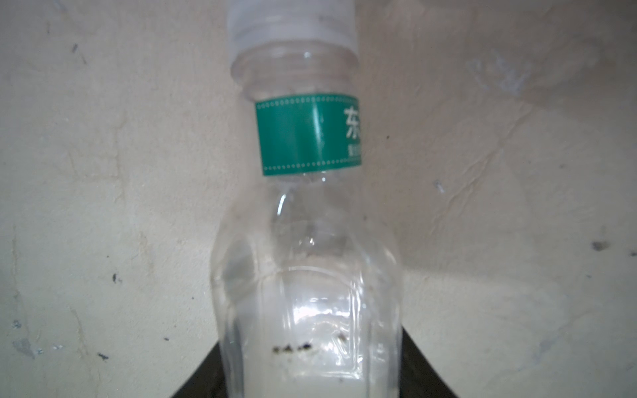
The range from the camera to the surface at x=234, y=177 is 11 cm.
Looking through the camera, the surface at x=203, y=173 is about 11 cm away.
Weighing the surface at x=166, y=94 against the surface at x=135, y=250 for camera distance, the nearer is the surface at x=166, y=94.
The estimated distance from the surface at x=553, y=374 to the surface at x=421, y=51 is 17 cm.
